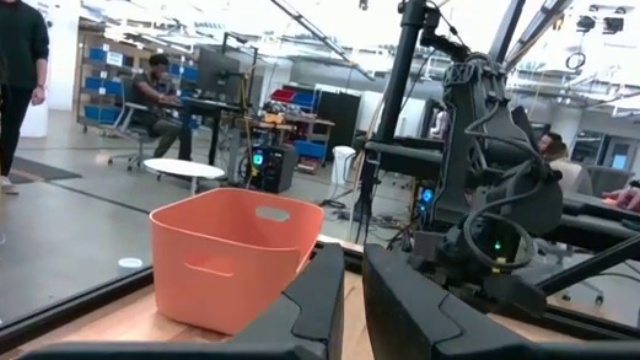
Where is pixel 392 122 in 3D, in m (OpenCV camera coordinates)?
(0.194, -0.155, 1.074)

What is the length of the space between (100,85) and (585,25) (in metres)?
5.719

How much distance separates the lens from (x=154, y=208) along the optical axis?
11.015 ft

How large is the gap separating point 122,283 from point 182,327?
10.9cm

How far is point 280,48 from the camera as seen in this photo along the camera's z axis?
198.32 inches

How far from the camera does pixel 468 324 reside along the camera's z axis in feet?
0.204

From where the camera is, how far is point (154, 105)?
13.968 feet

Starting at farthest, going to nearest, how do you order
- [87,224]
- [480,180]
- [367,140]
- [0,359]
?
[87,224] → [367,140] → [480,180] → [0,359]

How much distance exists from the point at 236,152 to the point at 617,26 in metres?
4.304

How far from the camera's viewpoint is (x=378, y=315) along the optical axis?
0.085m

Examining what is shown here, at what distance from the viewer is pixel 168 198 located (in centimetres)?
373.1

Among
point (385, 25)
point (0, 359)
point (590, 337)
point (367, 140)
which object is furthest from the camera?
point (385, 25)

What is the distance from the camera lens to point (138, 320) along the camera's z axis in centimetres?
45.3

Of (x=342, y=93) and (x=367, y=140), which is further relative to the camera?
(x=342, y=93)

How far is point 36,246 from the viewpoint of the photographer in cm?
228.1

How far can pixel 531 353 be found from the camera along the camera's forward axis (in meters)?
0.036

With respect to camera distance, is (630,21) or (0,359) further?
(630,21)

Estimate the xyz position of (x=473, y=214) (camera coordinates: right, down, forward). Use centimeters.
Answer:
(17.8, 4.0, 46.0)

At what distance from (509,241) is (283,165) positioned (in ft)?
13.301

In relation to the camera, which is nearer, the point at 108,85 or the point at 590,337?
the point at 590,337

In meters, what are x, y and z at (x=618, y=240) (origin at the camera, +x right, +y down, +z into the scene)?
(0.655, 0.132, 0.864)

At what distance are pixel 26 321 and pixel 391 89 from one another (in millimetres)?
915

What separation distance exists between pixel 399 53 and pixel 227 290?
83.5 cm
